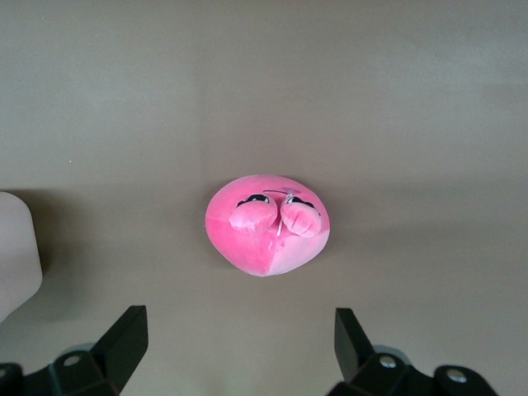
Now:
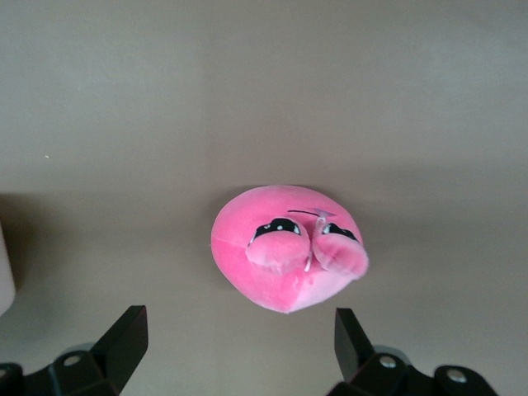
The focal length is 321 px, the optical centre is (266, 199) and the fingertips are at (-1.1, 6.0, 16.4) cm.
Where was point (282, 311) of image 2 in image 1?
[263, 274]
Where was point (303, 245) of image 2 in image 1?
[270, 209]
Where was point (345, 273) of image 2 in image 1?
[305, 232]
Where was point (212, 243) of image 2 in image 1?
[206, 223]
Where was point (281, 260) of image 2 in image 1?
[254, 221]
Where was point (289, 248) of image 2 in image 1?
[259, 211]
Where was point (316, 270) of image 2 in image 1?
[286, 234]
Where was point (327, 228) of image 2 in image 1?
[291, 200]
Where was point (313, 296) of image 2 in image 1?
[286, 258]
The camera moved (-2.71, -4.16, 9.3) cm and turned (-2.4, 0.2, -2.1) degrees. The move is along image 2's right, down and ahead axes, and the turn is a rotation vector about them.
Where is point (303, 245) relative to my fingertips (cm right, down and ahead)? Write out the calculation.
Same point in image 1: (270, 209)
Lens distortion: small
With the camera's turn undone = (270, 209) rotated by (2.4, -0.2, 2.1) degrees = (269, 196)
Disparity in y = 196 - 245 = -49 px
Pixels from centre = 196 - 199 = -3 px
Depth = (focal length × move down - pixels from centre × move ahead) / disparity = (321 × (-4.16) - (-3) × 9.3) / (-49) = (-1335.36 - (-27.9)) / (-49) = -1307.46 / (-49) = 26.7 cm
Right of the camera = (x - centre x) × depth / focal length = (303 - 266) × 26.7 / 321 = 3.1 cm
Down from the camera = (y - centre y) × depth / focal length = (245 - 199) × 26.7 / 321 = 3.8 cm
Offset = (right, down, depth) - fingertips = (3.1, 3.8, 26.7) - (-1.1, 6.0, 16.4) = (4.2, -2.2, 10.3) cm
Between the fingers? no
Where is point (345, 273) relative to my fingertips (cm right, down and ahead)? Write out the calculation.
Same point in image 1: (305, 232)
Lens distortion: small
With the camera's turn undone = (305, 232) rotated by (2.4, -0.2, 2.1) degrees = (303, 220)
Disparity in y = 220 - 273 = -53 px
Pixels from centre = 220 - 199 = 21 px
Depth = (focal length × move down - pixels from centre × move ahead) / disparity = (321 × (-4.16) - 21 × 9.3) / (-53) = (-1335.36 - 195.3) / (-53) = -1530.66 / (-53) = 28.9 cm
Right of the camera = (x - centre x) × depth / focal length = (345 - 266) × 28.9 / 321 = 7.1 cm
Down from the camera = (y - centre y) × depth / focal length = (273 - 199) × 28.9 / 321 = 6.7 cm
Offset = (right, down, depth) - fingertips = (7.1, 6.7, 28.9) - (-1.1, 6.0, 16.4) = (8.2, 0.7, 12.5) cm
Between the fingers? no
